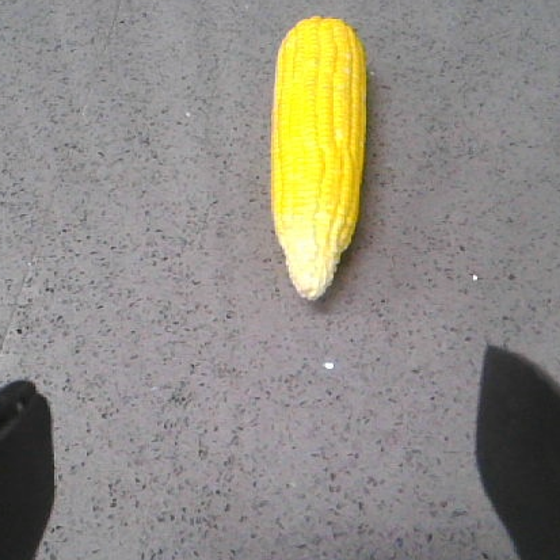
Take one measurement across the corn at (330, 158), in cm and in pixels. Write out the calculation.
Actual size ~ 4.5 cm
Endpoints: (272, 156), (362, 160)
Size in pixels = sqrt((362 - 272)**2 + (160 - 156)**2) = 90 px
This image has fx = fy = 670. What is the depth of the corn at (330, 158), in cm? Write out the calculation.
Depth = focal length * actual size / size in pixels = 670 * 4.5 / 90 = 33.5 cm
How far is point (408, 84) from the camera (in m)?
0.417
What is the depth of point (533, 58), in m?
0.430
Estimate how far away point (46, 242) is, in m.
0.343
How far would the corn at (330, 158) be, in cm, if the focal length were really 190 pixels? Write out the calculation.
Depth = focal length * actual size / size in pixels = 190 * 4.5 / 90 = 9.5 cm
